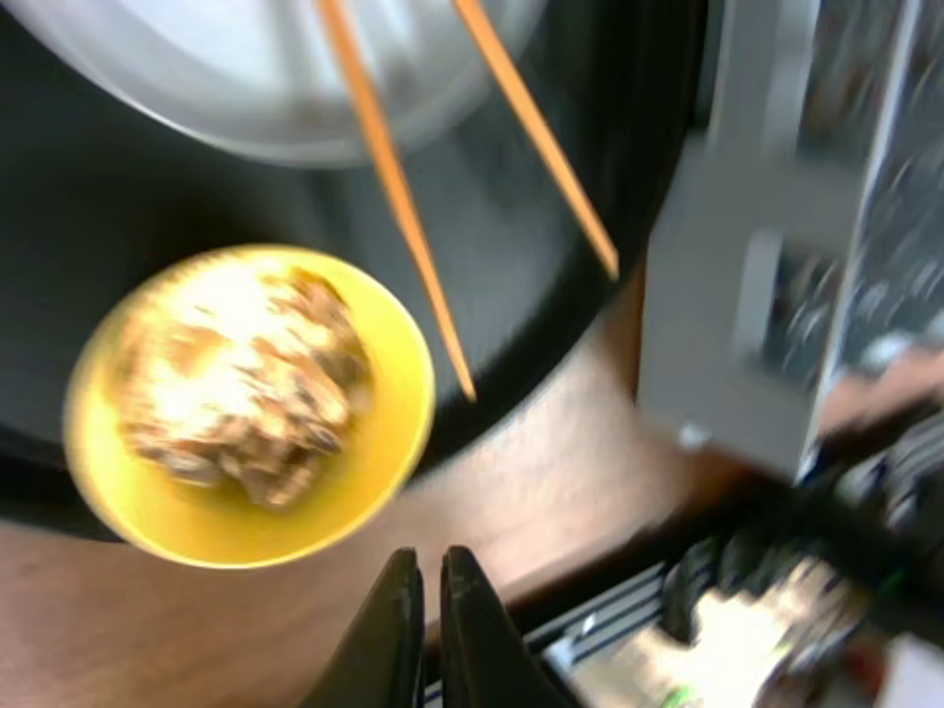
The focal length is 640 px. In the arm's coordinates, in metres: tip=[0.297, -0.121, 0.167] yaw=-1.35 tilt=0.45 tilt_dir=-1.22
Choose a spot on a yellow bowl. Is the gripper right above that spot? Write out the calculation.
Yellow bowl: pixel (193, 524)
Spot straight below the gripper: (242, 293)
Error right in the picture ~ -0.029 m
Error up in the picture ~ -0.079 m
Picture right, in the arm's axes = (cos(yaw), sin(yaw)) = (cos(-1.35), sin(-1.35)) = (0.219, -0.976)
Picture up, in the arm's axes = (-sin(yaw), cos(yaw)) = (0.976, 0.219)
Move = error right * picture right + error up * picture up = -0.029 * (0.219, -0.976) + (-0.079) * (0.976, 0.219) = (-0.083, 0.011) m
New position = tip + move = (0.297, -0.121) + (-0.083, 0.011) = (0.214, -0.110) m
Length of the move = sqrt((-0.083)**2 + 0.011**2) = 0.084 m
Lined up (within 0.02 m)? 0.084 >= 0.02, so no
